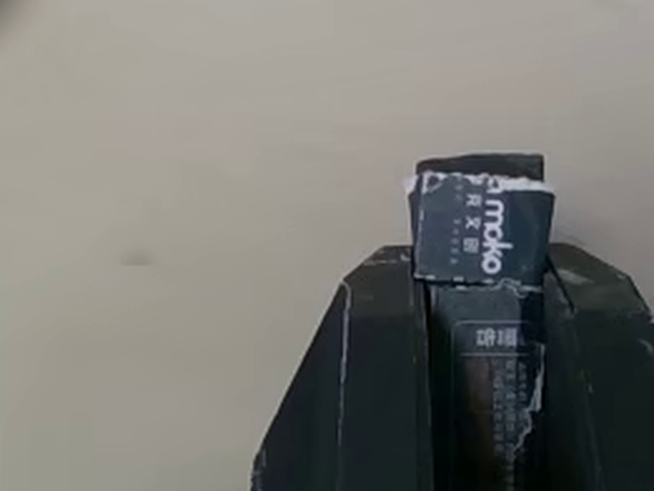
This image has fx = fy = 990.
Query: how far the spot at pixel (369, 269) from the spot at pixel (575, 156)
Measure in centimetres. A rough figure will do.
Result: 5
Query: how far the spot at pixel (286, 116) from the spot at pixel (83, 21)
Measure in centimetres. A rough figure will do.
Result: 3
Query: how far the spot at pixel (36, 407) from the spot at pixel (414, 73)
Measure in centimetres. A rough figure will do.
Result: 7
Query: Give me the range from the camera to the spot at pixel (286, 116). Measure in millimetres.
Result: 139
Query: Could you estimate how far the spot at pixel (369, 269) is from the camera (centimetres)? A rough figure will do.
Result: 11
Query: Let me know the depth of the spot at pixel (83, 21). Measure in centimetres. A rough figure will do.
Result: 14
